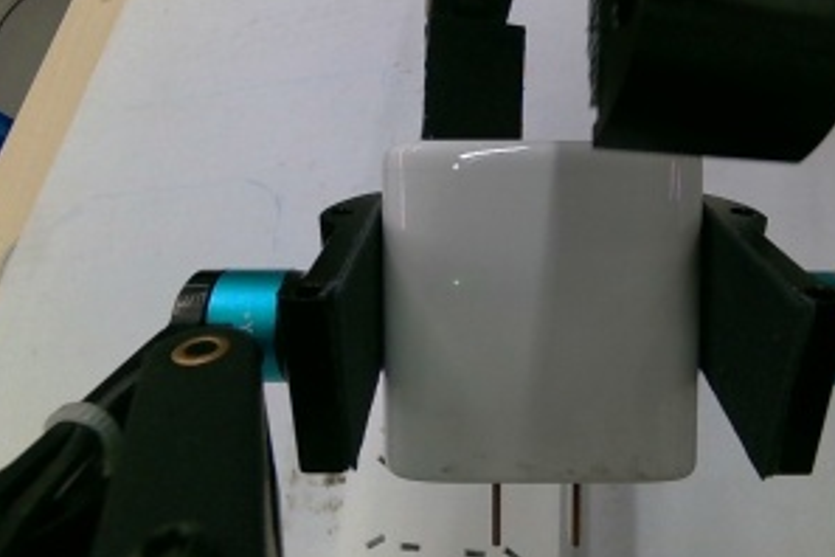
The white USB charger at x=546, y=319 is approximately 5 cm in width.
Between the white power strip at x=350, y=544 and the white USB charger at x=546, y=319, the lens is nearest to the white USB charger.
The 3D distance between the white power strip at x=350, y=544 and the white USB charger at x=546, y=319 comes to 19 cm.
